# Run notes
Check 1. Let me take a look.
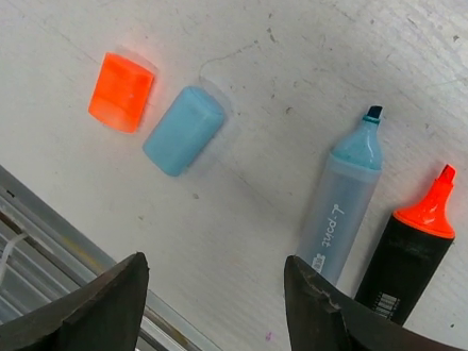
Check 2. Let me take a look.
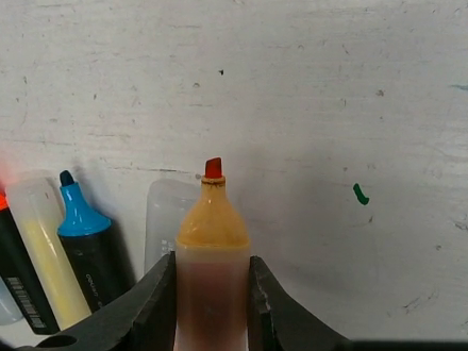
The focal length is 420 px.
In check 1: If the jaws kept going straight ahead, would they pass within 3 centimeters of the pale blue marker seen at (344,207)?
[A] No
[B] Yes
[A]
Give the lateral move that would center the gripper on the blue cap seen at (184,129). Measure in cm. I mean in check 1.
Left 1.6 centimeters
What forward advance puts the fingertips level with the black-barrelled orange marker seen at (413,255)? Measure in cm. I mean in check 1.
2.0 centimeters
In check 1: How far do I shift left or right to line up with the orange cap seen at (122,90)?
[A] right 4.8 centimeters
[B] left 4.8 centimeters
[B]
